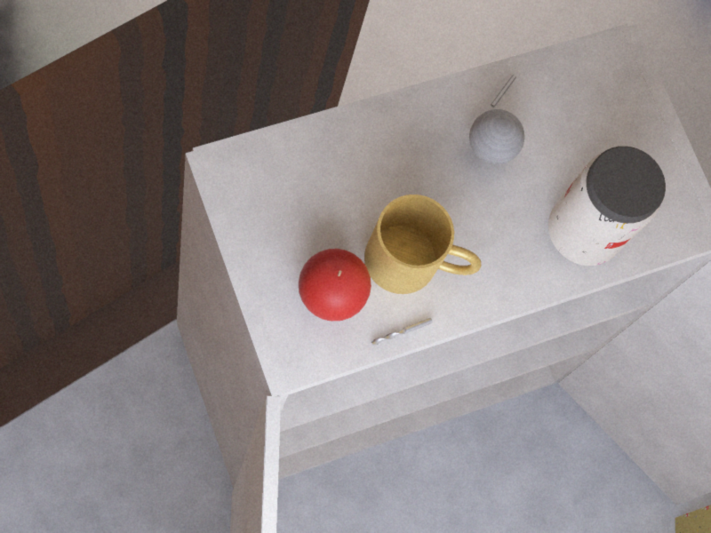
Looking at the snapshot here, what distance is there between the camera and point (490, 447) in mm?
2011

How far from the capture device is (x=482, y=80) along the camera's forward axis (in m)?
1.459

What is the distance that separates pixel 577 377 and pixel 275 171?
0.755 metres

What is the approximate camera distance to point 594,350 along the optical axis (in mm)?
1856

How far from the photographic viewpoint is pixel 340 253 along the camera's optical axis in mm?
1317

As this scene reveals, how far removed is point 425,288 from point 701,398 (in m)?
0.523

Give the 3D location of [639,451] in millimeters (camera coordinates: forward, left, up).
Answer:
(1991, -412, -269)

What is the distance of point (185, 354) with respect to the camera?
199.1 centimetres

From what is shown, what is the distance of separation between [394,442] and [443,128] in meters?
0.688

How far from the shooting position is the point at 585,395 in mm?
2005

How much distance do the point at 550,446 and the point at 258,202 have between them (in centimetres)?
81.8

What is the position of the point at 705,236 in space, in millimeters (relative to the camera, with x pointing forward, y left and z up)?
(1439, -367, 31)

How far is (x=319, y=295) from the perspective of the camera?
1.302 metres

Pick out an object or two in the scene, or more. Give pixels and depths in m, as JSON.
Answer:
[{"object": "ball", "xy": [497, 137], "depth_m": 1.381}]

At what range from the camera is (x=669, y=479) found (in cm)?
197.4

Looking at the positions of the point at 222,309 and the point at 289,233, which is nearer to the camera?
the point at 289,233

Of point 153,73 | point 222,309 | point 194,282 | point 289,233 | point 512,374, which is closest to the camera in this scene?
point 289,233

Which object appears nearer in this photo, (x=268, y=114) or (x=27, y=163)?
(x=27, y=163)
